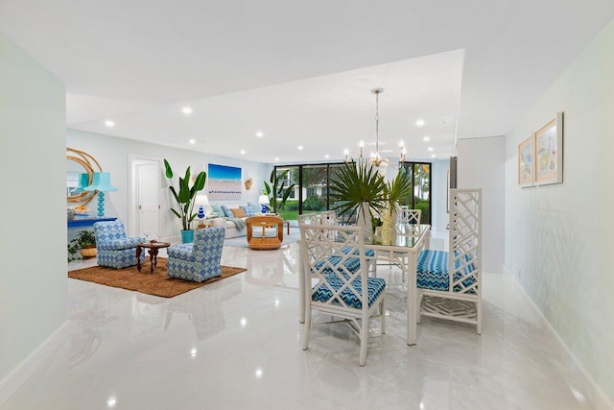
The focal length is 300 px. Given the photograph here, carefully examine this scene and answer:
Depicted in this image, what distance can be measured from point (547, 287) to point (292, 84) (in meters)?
3.13

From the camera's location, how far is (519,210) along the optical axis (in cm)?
373

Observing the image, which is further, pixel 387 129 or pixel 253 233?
pixel 253 233

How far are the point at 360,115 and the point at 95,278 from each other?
177 inches

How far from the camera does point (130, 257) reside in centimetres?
485

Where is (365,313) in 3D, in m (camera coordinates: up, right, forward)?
(-0.77, 0.41, 2.14)

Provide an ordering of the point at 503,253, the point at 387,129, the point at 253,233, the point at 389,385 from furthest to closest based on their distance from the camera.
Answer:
the point at 253,233 > the point at 387,129 > the point at 503,253 > the point at 389,385

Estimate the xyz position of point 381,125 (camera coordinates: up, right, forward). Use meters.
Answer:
(1.38, 1.29, 5.21)

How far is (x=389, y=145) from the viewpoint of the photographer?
7191 mm

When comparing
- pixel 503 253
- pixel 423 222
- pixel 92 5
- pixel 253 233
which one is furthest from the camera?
pixel 423 222

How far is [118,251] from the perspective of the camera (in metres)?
4.71

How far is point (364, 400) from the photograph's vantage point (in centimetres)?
176

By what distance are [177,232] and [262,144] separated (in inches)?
128

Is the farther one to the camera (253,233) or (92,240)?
(253,233)

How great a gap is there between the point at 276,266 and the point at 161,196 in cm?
402

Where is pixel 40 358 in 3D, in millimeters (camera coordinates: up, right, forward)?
(-1094, -1897, 2148)

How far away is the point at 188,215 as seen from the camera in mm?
8086

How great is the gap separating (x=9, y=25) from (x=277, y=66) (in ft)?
5.22

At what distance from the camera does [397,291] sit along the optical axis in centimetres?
371

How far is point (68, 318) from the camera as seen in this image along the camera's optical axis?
286 cm

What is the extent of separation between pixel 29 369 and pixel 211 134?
191 inches

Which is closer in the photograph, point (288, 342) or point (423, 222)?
point (288, 342)

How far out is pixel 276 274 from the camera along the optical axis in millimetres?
4621
